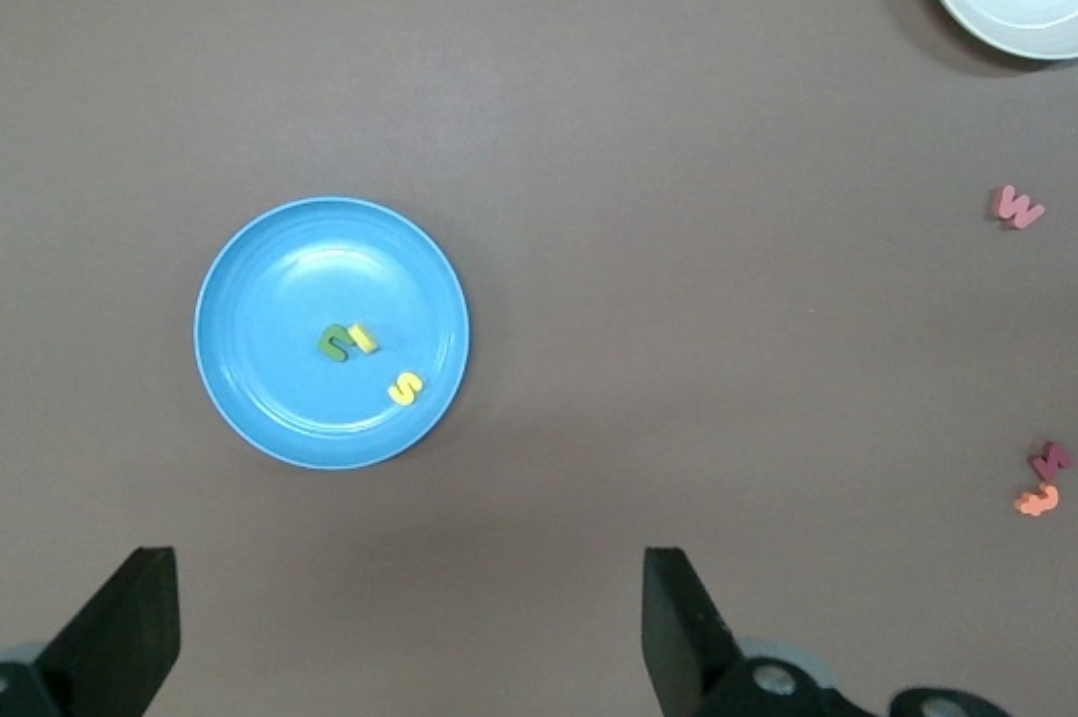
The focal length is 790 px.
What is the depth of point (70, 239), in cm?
58.9
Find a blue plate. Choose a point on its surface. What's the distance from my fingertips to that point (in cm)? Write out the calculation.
Where the fingertips would meet: pixel (413, 563), depth ≈ 16.4 cm
Blue plate: pixel (314, 265), depth ≈ 58.5 cm
Forward = object depth - fingertip depth = 58.5 - 16.4 = 42.1 cm
Right of the fingertips ≈ -9.9 cm
Down from the fingertips ≈ -6.2 cm
Distance = √(forward² + right² + down²) = √(42.1² + (-9.9)² + (-6.2)²) = 43.7 cm
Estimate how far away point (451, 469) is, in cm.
59.6
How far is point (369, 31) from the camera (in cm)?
58.7
